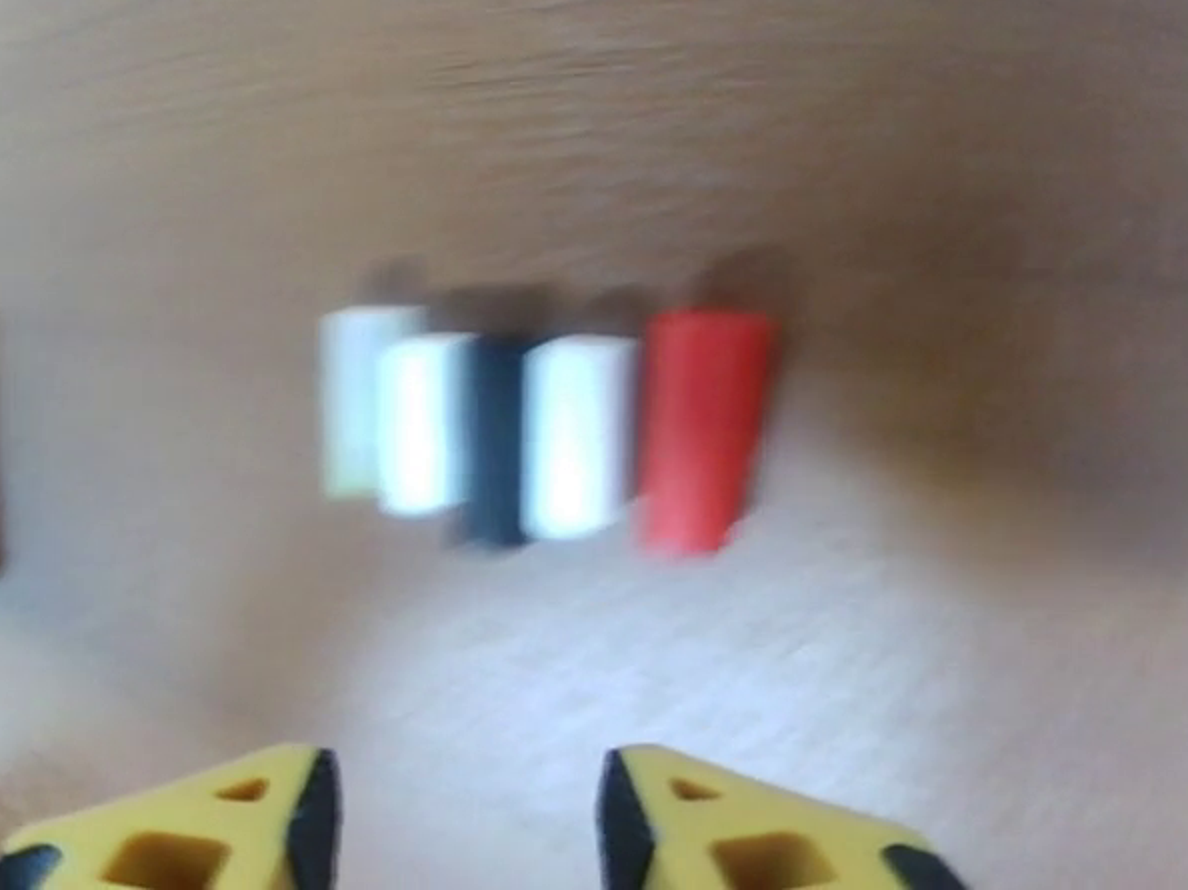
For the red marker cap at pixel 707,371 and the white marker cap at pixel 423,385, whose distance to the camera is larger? From the camera's viewpoint, the farther of the red marker cap at pixel 707,371 and the white marker cap at pixel 423,385 is the white marker cap.
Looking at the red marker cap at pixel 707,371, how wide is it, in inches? The real width of the red marker cap at pixel 707,371 is roughly 0.8 in.
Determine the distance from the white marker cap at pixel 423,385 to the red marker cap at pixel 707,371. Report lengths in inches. The real-world distance between the white marker cap at pixel 423,385 and the red marker cap at pixel 707,371 is approximately 2.1 in.
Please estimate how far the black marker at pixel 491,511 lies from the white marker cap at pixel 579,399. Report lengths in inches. The segment joining the black marker at pixel 491,511 and the white marker cap at pixel 579,399 has a length of 1.1 in.
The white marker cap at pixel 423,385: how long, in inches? The longest side of the white marker cap at pixel 423,385 is approximately 1.4 in.
